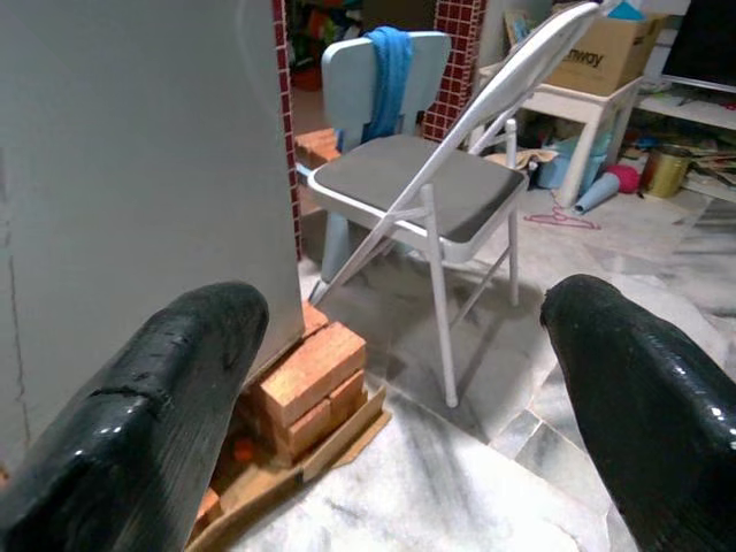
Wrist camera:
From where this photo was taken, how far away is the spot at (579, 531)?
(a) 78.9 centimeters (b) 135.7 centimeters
(a) 78.9 centimeters
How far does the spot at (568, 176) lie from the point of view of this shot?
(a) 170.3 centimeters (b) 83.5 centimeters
(a) 170.3 centimeters
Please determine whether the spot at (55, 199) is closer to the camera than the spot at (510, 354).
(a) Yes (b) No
(a) Yes
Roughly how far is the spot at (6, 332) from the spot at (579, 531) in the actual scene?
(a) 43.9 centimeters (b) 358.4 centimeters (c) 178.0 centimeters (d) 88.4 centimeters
(d) 88.4 centimeters
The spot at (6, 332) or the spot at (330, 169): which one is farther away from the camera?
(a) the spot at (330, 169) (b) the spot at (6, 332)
(a) the spot at (330, 169)
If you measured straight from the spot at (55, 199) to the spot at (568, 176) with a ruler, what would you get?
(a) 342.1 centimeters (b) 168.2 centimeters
(b) 168.2 centimeters
